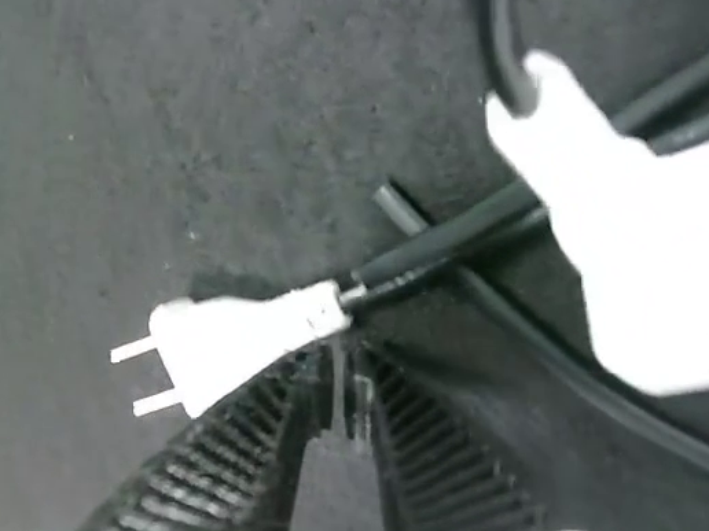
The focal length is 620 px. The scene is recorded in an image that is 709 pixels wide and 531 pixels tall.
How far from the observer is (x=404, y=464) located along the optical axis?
9.7cm

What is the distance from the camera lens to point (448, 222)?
4.44 inches

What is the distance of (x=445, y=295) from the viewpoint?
116 mm

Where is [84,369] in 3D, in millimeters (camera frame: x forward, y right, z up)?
(157, -67, -26)

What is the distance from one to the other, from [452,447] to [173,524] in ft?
0.141

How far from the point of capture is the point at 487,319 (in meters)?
0.115

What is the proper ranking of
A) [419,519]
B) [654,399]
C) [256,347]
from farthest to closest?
[256,347]
[654,399]
[419,519]

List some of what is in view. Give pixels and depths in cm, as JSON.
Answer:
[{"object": "white two-prong plug", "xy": [226, 347], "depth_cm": 12.9}]

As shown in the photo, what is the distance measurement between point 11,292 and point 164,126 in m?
0.065

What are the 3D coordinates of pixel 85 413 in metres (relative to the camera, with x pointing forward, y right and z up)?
(0.160, -0.068, -0.038)

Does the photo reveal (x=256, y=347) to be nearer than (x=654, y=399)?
No

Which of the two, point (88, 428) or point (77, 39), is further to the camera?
point (88, 428)

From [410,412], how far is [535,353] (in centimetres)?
2.6

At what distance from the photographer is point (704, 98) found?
0.303 ft

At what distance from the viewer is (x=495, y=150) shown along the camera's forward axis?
0.107m

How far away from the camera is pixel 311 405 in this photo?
0.119 meters

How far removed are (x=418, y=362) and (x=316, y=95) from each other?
5.5cm

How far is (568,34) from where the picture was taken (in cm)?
9.8
